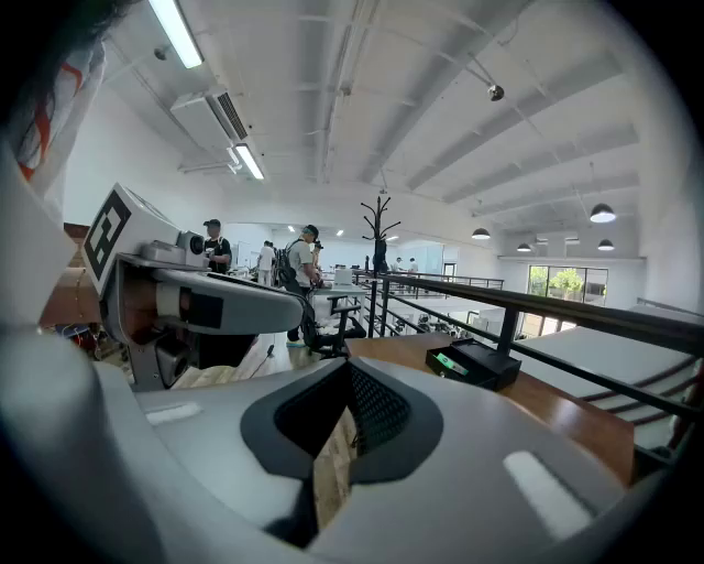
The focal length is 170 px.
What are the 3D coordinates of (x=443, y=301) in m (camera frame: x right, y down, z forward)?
(3.125, 0.758, 5.090)

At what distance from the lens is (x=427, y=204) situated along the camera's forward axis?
4.573 metres

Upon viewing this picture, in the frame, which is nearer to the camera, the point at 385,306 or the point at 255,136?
the point at 385,306

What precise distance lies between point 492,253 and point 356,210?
529.5 cm

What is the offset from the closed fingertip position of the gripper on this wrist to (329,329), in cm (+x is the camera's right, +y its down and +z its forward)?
(-19.7, 45.6, 149.4)

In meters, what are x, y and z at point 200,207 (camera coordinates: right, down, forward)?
(-3.597, -1.709, 3.030)

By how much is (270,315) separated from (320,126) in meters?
3.291

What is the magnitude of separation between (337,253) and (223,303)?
4964 millimetres

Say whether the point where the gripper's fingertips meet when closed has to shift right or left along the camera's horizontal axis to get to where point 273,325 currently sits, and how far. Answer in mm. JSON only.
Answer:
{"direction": "left", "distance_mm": 44}

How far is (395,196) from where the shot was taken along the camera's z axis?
4413 mm

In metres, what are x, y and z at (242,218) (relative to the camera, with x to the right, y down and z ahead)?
(-2.822, -1.573, 3.799)

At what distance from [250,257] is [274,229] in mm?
1203

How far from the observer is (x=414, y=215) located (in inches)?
181.34

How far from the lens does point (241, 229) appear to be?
4.493 m

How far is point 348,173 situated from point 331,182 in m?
0.528

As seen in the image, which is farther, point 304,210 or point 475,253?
point 475,253

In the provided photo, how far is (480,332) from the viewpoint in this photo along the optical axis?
0.738 m

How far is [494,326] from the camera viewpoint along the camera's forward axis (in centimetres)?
455.4

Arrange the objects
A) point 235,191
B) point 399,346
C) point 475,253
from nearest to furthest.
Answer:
point 399,346 < point 235,191 < point 475,253

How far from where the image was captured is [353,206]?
4.287m

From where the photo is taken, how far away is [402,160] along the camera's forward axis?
3.206m

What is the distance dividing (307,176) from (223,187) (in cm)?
232.6

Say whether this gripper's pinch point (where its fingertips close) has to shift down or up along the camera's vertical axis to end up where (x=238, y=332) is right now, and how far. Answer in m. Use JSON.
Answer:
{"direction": "up", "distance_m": 0.019}

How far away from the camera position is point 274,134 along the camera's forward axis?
7.589 ft

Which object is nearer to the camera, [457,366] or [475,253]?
[457,366]

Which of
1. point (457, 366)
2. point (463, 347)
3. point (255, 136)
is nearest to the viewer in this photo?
point (457, 366)

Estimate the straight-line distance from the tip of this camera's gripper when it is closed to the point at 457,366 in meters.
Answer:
0.540
